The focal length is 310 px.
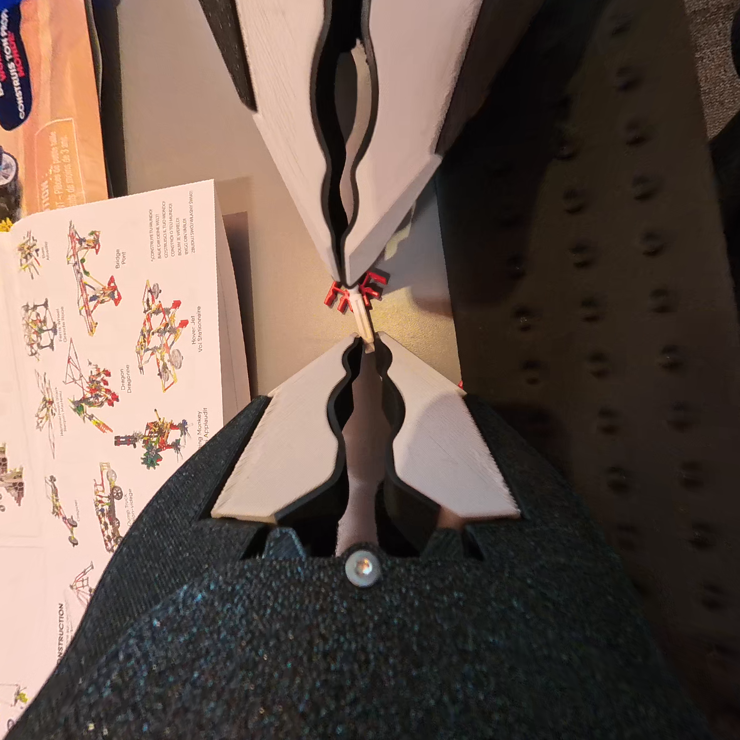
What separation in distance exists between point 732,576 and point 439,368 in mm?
126

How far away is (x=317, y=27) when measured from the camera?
0.077 metres

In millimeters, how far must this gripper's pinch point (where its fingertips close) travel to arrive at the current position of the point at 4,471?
236

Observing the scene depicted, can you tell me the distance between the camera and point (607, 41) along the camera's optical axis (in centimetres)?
11.9

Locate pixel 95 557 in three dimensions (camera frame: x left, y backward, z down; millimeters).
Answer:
(147, -167, 101)

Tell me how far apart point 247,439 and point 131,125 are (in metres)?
0.220

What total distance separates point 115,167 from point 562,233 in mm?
244

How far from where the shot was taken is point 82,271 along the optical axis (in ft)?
0.522

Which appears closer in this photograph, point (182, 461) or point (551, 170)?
point (551, 170)

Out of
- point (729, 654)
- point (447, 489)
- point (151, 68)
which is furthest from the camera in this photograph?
point (151, 68)

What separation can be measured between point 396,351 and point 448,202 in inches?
2.88

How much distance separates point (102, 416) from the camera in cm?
15.9

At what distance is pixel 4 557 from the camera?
19.3 cm

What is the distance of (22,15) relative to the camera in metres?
0.177

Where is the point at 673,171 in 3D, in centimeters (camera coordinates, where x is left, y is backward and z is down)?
(-11.2, -11.5, -7.4)

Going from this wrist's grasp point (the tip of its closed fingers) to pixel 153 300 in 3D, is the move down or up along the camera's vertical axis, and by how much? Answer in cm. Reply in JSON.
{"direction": "up", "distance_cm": 1.9}

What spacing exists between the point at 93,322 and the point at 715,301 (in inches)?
10.63

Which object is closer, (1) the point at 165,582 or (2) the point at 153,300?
(1) the point at 165,582

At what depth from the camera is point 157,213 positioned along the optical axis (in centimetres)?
15.1

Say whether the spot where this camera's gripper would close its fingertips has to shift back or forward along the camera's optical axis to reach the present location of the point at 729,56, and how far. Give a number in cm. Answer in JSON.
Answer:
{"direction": "forward", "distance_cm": 66.3}

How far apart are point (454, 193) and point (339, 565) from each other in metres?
0.142

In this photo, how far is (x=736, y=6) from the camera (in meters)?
0.811

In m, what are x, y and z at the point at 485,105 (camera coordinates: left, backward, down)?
(-0.047, -0.128, -0.109)

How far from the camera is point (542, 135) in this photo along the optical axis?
0.123 metres

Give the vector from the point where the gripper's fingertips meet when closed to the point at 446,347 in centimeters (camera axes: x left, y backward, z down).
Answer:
(-3.6, 0.3, 0.4)

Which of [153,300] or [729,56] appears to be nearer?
[153,300]

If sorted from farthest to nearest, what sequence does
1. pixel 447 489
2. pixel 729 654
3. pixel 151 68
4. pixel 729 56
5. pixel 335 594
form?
pixel 729 56 → pixel 151 68 → pixel 729 654 → pixel 447 489 → pixel 335 594
